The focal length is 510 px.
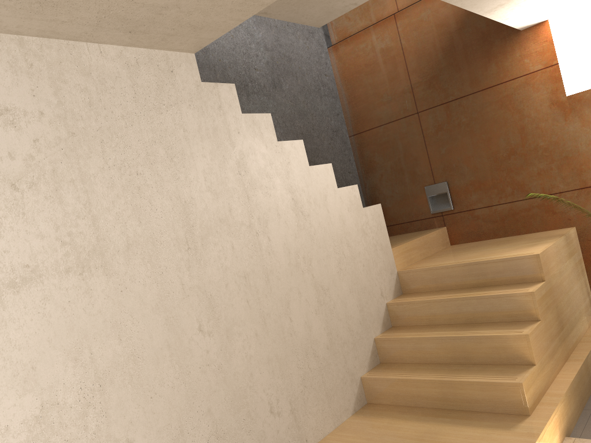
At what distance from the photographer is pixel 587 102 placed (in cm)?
382

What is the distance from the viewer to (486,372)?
9.71 feet

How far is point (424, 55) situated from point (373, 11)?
2.51 feet

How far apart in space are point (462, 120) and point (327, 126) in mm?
1260

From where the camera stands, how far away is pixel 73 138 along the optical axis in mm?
2219

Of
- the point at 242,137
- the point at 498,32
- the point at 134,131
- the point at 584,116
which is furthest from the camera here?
the point at 498,32

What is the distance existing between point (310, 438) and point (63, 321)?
1.61 m

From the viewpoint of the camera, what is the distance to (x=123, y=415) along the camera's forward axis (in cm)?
217

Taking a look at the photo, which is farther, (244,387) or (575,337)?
(575,337)

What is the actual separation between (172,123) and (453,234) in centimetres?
298

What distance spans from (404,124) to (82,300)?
3.51m

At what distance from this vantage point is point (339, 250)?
3.47 metres

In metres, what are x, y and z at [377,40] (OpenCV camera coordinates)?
(0.78, -1.72, 4.84)

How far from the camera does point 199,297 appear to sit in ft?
8.40

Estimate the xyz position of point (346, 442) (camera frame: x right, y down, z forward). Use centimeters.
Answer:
(29, 126, 292)

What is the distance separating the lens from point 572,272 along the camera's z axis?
373 centimetres

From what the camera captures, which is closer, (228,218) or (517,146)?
(228,218)

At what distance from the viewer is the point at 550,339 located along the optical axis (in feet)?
10.3

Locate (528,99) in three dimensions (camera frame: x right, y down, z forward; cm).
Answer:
(185, -97, 408)

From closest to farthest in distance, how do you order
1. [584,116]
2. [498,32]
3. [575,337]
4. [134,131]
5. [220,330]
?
[134,131], [220,330], [575,337], [584,116], [498,32]

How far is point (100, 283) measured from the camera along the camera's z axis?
86.4 inches

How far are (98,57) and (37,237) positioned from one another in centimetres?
90

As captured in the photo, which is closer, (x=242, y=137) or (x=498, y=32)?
(x=242, y=137)
